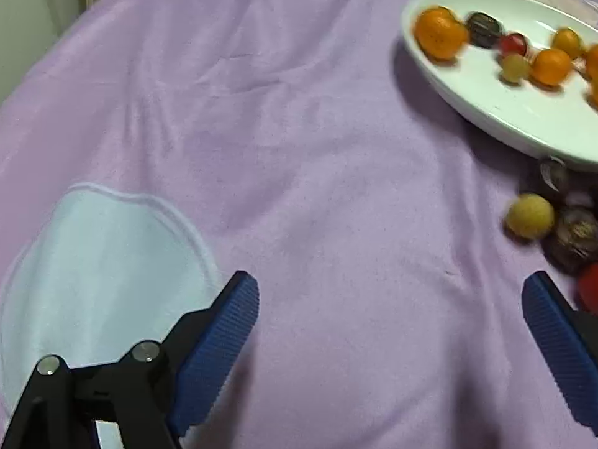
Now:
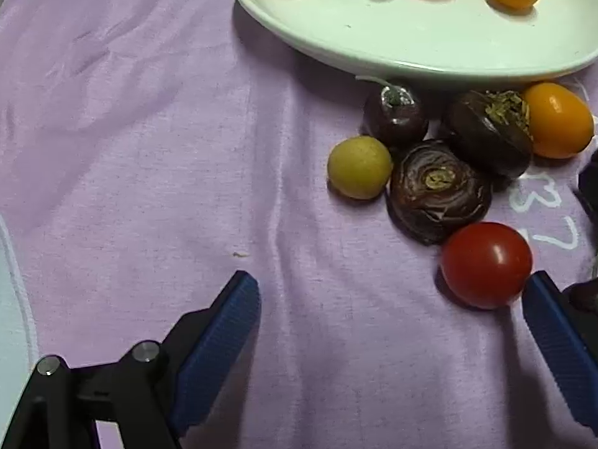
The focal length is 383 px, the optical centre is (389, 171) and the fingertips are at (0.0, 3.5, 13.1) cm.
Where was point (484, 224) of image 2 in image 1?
out of view
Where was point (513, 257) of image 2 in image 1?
out of view
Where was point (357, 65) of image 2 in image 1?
[517, 141]
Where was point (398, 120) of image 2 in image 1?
[556, 188]
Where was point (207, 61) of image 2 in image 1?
[383, 113]
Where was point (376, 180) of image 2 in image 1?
[547, 226]
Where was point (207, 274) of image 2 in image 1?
[423, 286]
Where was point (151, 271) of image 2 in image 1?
[368, 282]
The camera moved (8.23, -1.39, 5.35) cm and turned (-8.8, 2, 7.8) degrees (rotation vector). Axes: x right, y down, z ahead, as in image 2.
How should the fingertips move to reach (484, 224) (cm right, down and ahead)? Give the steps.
Match in image 1: out of view, so can't triangulate
Depth ≈ 12.6 cm
Right of the camera = (x - centre x) * depth / focal length = (484 - 389) * 12.6 / 383 = 3.1 cm
Down from the camera = (y - centre y) * depth / focal length = (224 - 171) * 12.6 / 383 = 1.7 cm
From the fingertips = (right, down, depth) - fingertips = (3.1, 1.7, 12.6) - (0.0, 3.5, 13.1) = (3.1, -1.8, -0.5) cm
If I closed now, would that point be between the fingertips? maybe
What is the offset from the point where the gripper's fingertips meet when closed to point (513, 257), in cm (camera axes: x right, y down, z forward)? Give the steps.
Match in image 1: out of view, so can't triangulate
Depth ≈ 11.7 cm
Right of the camera ≈ 4.0 cm
Down from the camera ≈ 2.8 cm
From the fingertips = (right, down, depth) - fingertips = (4.0, 2.8, 11.7) - (0.0, 3.5, 13.1) = (4.0, -0.7, -1.4) cm
If I closed now, would that point be between the fingertips? maybe
